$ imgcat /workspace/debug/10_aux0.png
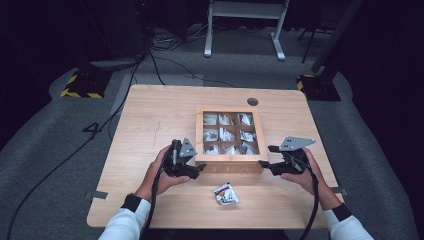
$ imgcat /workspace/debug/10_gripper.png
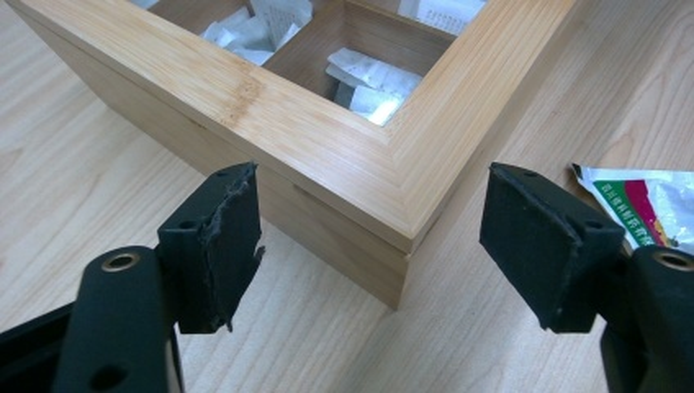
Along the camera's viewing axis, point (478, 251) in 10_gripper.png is 16.9 cm out.
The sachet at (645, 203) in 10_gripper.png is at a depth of 15.3 cm.
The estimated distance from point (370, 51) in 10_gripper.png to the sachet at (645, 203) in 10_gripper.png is 13.7 cm.
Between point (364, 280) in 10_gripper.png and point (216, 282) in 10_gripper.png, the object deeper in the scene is point (364, 280) in 10_gripper.png.
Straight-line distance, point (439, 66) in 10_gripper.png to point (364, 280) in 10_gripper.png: 8.8 cm.
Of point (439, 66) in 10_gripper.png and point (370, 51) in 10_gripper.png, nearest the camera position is point (439, 66) in 10_gripper.png.
